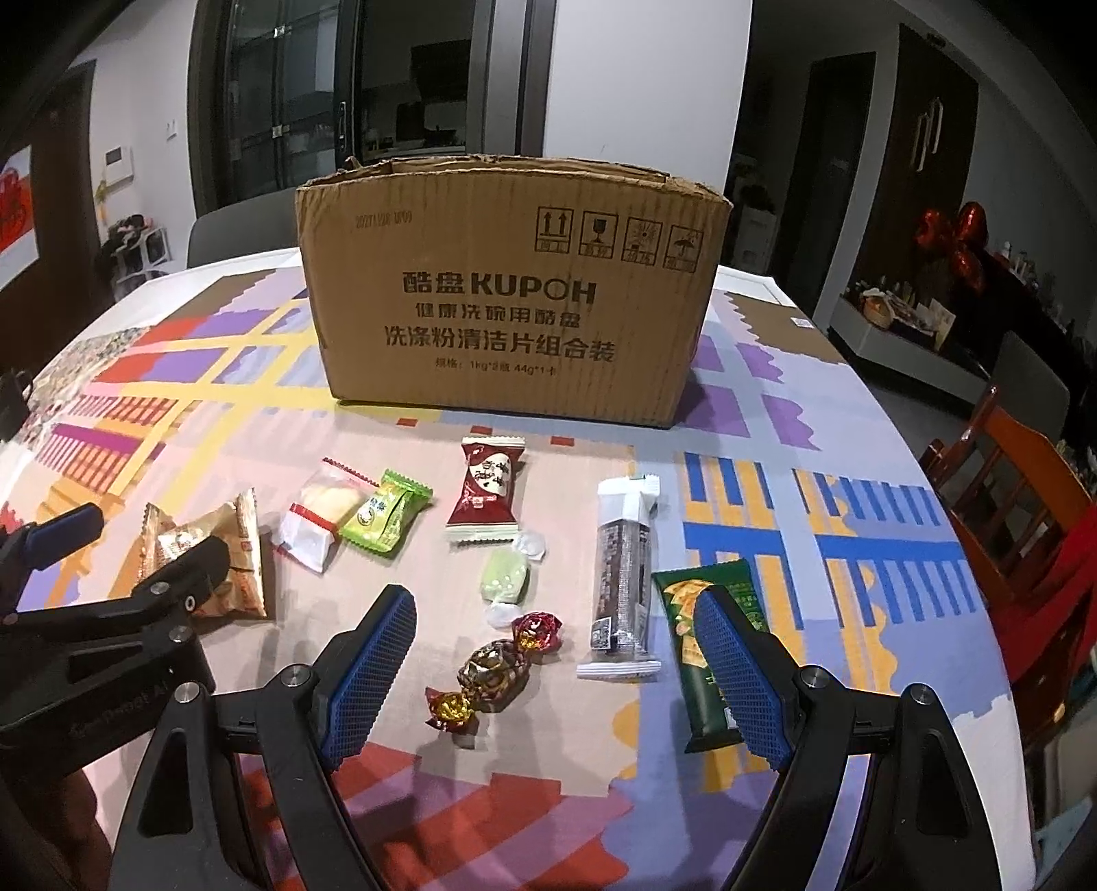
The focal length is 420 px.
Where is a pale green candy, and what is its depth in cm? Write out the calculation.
Pixel: (504, 570)
Opposite edges: (483, 570), (524, 581)
Size in pixels = sqrt((524 - 483)^2 + (581 - 570)^2) = 42 px
Actual size: about 1.9 cm
Distance from the camera = focal length * actual size / size in pixels = 420 * 1.9 / 42 = 19.0 cm
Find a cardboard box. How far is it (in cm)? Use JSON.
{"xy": [535, 286], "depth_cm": 20.3}
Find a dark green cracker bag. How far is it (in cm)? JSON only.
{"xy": [714, 728], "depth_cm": 13.4}
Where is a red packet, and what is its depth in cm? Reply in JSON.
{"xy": [481, 515], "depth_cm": 19.9}
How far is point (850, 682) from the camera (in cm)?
15.3
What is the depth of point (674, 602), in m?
0.177
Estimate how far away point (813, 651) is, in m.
0.167
